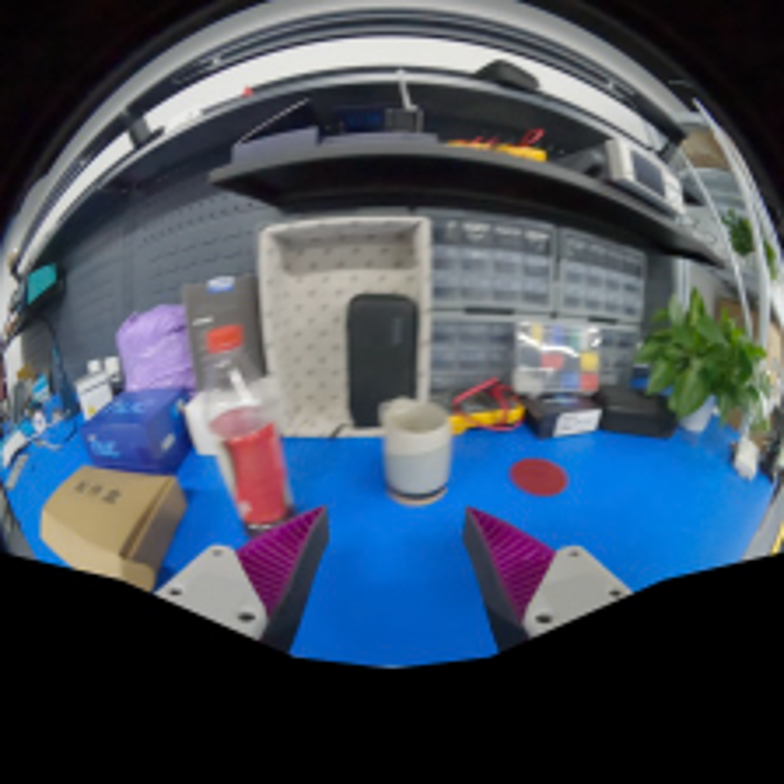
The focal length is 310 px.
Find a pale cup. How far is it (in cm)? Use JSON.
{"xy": [418, 449], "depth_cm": 33.7}
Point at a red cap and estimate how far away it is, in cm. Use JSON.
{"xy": [225, 341], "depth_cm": 23.9}
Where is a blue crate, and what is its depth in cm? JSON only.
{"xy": [141, 432], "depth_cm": 34.1}
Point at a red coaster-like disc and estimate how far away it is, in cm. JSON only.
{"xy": [540, 474], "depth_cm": 40.5}
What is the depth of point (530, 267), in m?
0.49
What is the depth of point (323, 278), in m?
0.49
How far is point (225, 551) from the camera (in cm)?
8.5
